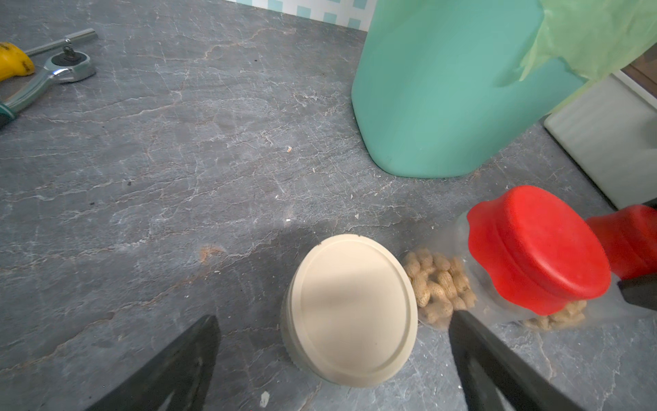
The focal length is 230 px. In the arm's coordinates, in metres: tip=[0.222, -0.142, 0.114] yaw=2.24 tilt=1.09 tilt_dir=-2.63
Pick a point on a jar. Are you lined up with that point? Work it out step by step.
Jar: pixel (512, 264)
Where the gripper would land if it went straight down: (315, 337)
Error right in the image ≈ 0.099 m
Error up in the image ≈ 0.030 m
Image right, in the arm's axes = (cos(yaw), sin(yaw)) = (cos(2.24), sin(2.24)) = (-0.620, 0.784)
Image up, in the arm's axes = (-sin(yaw), cos(yaw)) = (-0.784, -0.620)
Move = error right * image right + error up * image up = 0.099 * (-0.620, 0.784) + 0.030 * (-0.784, -0.620) = (-0.085, 0.059) m
Target = tip + move = (0.222, -0.142) + (-0.085, 0.059) = (0.137, -0.083) m
Length of the move = sqrt((-0.085)^2 + 0.059^2) = 0.103 m
Lined up (within 0.02 m)? 0.103 >= 0.02, so no
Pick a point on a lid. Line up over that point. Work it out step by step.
Lid: pixel (352, 300)
Where the gripper would land if it went straight down: (315, 337)
Error right in the image ≈ 0.021 m
Error up in the image ≈ 0.017 m
Image right, in the arm's axes = (cos(yaw), sin(yaw)) = (cos(2.24), sin(2.24)) = (-0.620, 0.784)
Image up, in the arm's axes = (-sin(yaw), cos(yaw)) = (-0.784, -0.620)
Move = error right * image right + error up * image up = 0.021 * (-0.620, 0.784) + 0.017 * (-0.784, -0.620) = (-0.026, 0.006) m
Target = tip + move = (0.222, -0.142) + (-0.026, 0.006) = (0.196, -0.136) m
Length of the move = sqrt((-0.026)^2 + 0.006^2) = 0.027 m
Already lined up (within 0.02 m)? 0.027 >= 0.02, so no
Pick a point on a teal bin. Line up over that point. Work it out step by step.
Teal bin: pixel (443, 104)
Where the gripper would land if it went straight down: (315, 337)
Error right in the image ≈ 0.103 m
Error up in the image ≈ 0.171 m
Image right, in the arm's axes = (cos(yaw), sin(yaw)) = (cos(2.24), sin(2.24)) = (-0.620, 0.784)
Image up, in the arm's axes = (-sin(yaw), cos(yaw)) = (-0.784, -0.620)
Move = error right * image right + error up * image up = 0.103 * (-0.620, 0.784) + 0.171 * (-0.784, -0.620) = (-0.198, -0.025) m
Target = tip + move = (0.222, -0.142) + (-0.198, -0.025) = (0.024, -0.167) m
Length of the move = sqrt((-0.198)^2 + (-0.025)^2) = 0.200 m
Already lined up (within 0.02 m)? 0.200 >= 0.02, so no
